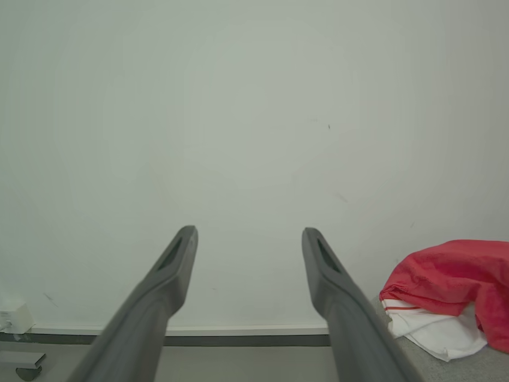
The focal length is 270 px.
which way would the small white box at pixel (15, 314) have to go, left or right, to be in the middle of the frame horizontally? right
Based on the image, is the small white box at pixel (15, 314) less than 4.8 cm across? no
